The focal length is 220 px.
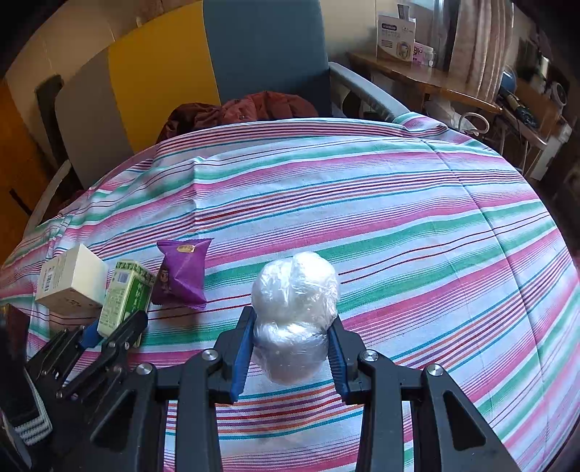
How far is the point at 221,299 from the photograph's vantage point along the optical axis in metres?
0.172

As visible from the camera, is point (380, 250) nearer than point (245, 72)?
Yes

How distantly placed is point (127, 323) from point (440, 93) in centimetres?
85.4

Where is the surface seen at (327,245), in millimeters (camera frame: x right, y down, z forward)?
(33, -7, 188)

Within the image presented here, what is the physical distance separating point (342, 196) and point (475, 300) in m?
0.168

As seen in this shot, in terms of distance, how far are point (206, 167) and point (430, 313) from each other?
11.14 inches

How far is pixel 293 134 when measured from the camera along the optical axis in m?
0.282

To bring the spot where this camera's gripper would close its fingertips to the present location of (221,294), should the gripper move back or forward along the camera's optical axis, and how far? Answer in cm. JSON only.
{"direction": "forward", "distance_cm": 4.5}

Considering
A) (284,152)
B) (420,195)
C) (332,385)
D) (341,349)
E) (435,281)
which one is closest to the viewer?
(341,349)

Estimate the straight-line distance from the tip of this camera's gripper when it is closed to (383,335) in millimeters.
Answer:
74

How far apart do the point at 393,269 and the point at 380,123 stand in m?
0.272

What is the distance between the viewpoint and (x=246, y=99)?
392 mm

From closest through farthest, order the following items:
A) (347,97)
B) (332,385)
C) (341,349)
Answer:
1. (341,349)
2. (332,385)
3. (347,97)

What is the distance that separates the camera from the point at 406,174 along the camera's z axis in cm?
22.9

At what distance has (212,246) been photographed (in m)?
0.197

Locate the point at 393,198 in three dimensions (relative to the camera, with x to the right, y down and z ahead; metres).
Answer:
(0.110, -0.059, 0.211)

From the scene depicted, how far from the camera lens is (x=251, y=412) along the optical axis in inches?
4.91

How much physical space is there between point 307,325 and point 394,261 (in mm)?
114

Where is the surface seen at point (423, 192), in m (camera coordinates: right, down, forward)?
(0.154, -0.070, 0.214)

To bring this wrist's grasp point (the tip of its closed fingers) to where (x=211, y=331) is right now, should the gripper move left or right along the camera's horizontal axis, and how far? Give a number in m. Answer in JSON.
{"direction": "left", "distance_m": 0.061}

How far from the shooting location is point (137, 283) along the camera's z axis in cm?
15.9

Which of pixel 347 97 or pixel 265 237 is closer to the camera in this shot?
pixel 265 237

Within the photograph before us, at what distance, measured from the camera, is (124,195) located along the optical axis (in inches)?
10.01

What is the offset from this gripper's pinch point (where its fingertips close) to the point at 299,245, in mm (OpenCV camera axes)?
(9, -43, 61)

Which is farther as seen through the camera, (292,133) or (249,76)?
(249,76)

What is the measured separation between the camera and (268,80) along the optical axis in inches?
22.05

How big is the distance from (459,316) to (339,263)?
119 millimetres
